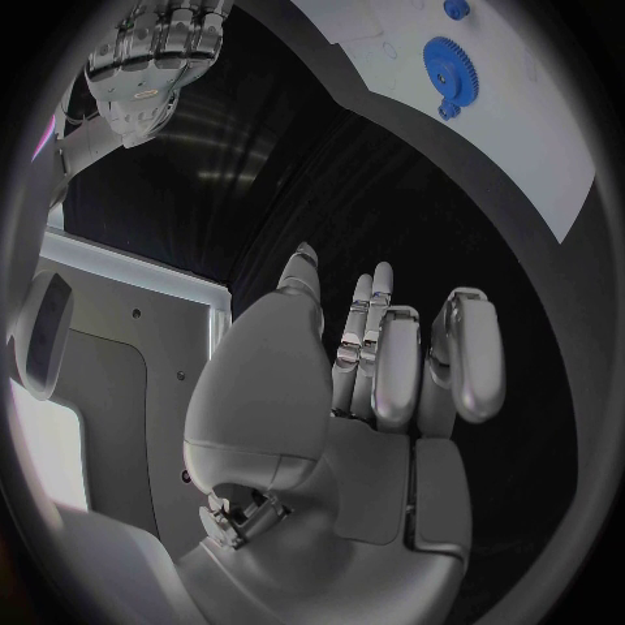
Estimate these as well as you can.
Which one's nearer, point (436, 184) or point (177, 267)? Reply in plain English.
In the depth comparison of point (436, 184) and point (177, 267), the closer one is point (436, 184).
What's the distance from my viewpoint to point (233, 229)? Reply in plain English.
The estimated depth of point (233, 229) from the camera is 1097 mm.
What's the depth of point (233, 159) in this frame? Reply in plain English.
Point (233, 159) sits 760 mm from the camera.
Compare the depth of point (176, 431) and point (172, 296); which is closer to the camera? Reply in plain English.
The nearer to the camera, of point (176, 431) and point (172, 296), is point (176, 431).
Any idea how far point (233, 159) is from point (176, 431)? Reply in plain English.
The 3D distance between point (233, 159) and point (176, 431) comes to 1351 mm.
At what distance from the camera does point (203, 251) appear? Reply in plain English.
Point (203, 251) has a depth from the camera of 1157 mm.
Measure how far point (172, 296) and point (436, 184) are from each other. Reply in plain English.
The straight-line distance between point (172, 296) and point (436, 184) is 1592 mm.
